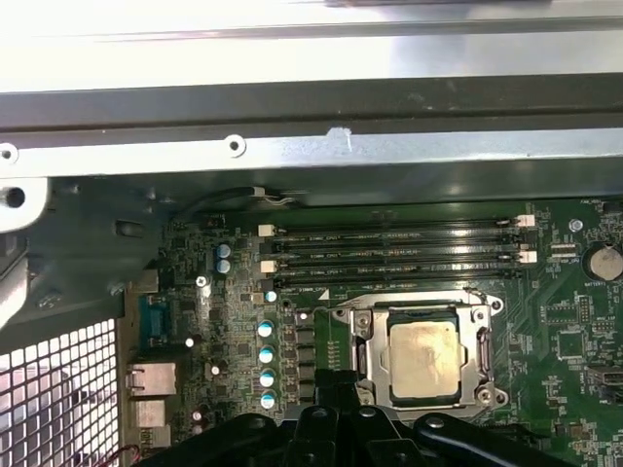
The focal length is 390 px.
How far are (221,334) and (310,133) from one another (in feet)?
0.571

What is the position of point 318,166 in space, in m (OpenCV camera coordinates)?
(0.002, -0.016, 0.085)

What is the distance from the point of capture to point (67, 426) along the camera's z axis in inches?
5.99

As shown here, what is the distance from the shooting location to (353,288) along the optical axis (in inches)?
9.08

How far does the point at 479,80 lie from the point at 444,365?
180 mm

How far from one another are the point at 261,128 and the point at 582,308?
0.240 meters

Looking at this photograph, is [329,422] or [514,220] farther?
[514,220]

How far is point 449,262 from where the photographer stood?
0.231m

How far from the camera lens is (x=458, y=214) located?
232mm

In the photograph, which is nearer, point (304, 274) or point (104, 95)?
point (104, 95)

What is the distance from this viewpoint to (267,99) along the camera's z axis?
8.3 centimetres

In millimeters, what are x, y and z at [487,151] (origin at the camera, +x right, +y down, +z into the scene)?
(39, -19, 84)

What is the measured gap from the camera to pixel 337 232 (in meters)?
0.231

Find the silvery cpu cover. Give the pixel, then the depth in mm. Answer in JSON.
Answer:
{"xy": [479, 352], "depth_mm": 225}

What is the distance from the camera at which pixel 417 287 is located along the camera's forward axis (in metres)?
0.230

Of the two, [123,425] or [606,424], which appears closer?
[123,425]

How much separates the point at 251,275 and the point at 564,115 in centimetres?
17.9

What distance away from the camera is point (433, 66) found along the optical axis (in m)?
0.262
